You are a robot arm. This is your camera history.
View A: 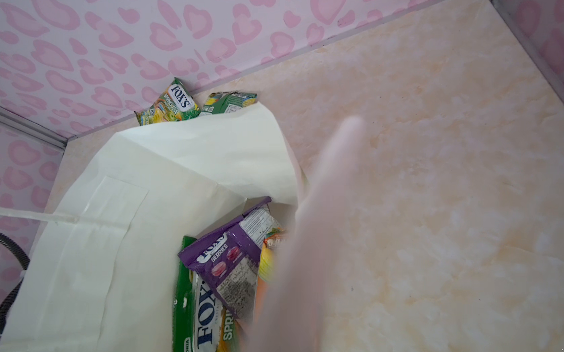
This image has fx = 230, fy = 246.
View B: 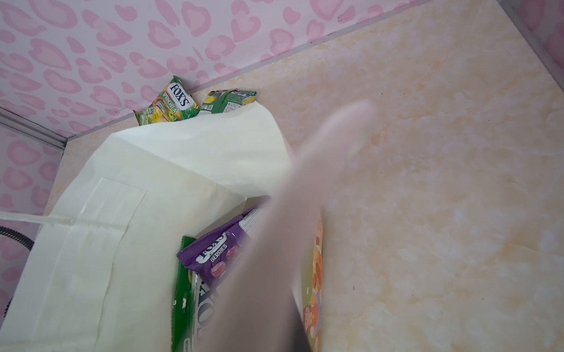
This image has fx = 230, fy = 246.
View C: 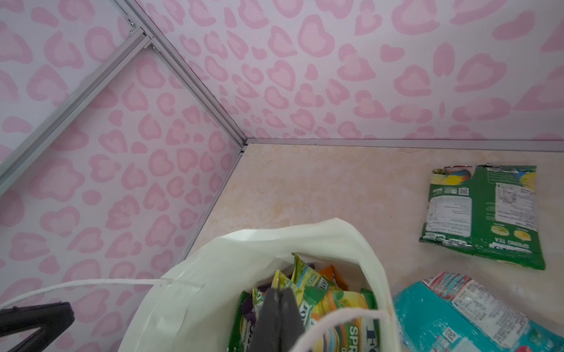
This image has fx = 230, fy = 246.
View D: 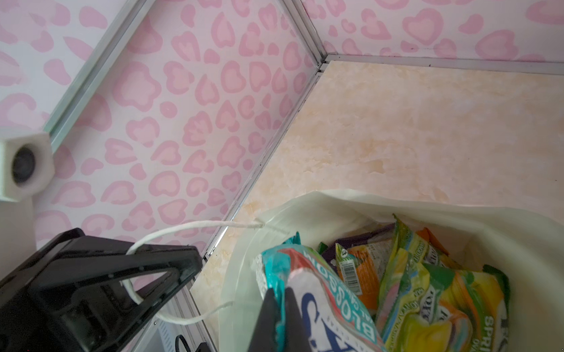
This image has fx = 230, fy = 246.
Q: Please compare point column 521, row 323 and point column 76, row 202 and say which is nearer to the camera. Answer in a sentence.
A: Depth-wise, of point column 521, row 323 and point column 76, row 202, the nearer is point column 521, row 323.
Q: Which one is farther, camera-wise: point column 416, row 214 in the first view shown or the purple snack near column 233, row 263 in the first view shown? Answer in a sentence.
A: Between point column 416, row 214 in the first view shown and the purple snack near column 233, row 263 in the first view shown, the more distant from the lens is point column 416, row 214 in the first view shown.
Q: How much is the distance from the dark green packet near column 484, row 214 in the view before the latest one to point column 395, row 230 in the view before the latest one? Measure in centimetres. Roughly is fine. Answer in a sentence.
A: The vector from the dark green packet near column 484, row 214 in the view before the latest one to point column 395, row 230 in the view before the latest one has a length of 12 cm.
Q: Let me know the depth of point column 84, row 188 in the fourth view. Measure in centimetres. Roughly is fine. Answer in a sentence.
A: The distance from the camera to point column 84, row 188 in the fourth view is 45 cm.
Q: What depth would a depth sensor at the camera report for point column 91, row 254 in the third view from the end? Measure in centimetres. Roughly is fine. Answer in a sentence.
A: The camera sees point column 91, row 254 in the third view from the end at a depth of 17 cm.
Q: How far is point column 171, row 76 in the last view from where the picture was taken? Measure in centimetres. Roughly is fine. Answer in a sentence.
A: The camera sees point column 171, row 76 in the last view at a depth of 47 cm.
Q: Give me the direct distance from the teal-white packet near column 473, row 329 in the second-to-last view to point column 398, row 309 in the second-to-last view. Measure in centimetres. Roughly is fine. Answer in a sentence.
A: A straight line from the teal-white packet near column 473, row 329 in the second-to-last view to point column 398, row 309 in the second-to-last view would be 8 cm long.
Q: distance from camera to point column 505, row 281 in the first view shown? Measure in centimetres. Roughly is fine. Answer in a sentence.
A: The camera's distance to point column 505, row 281 in the first view shown comes out to 27 cm.
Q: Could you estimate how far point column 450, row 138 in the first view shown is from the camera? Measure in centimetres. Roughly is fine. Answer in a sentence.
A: The range from the camera to point column 450, row 138 in the first view shown is 34 cm.
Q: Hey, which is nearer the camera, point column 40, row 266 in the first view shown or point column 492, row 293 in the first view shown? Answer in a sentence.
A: Comparing how far point column 40, row 266 in the first view shown and point column 492, row 293 in the first view shown are from the camera, the nearer is point column 40, row 266 in the first view shown.
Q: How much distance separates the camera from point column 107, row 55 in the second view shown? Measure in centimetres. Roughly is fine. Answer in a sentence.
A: The distance from the camera to point column 107, row 55 in the second view shown is 50 cm.
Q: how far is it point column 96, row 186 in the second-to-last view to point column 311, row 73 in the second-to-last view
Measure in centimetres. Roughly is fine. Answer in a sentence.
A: The vector from point column 96, row 186 in the second-to-last view to point column 311, row 73 in the second-to-last view has a length of 55 cm.
